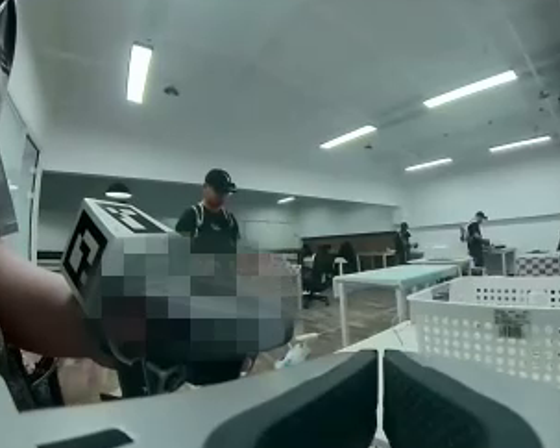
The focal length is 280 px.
how far away is the surface at (455, 41) from the camera in this shot
Answer in m. 2.76 m
Compare the depth of the surface at (257, 58) and the surface at (122, 176); which is closer to the camera? the surface at (257, 58)
Between the surface at (472, 26) and the surface at (121, 147), which is at greater depth? the surface at (121, 147)
Guess how far the surface at (559, 117) is from the lens. Answer in m. 2.98 m
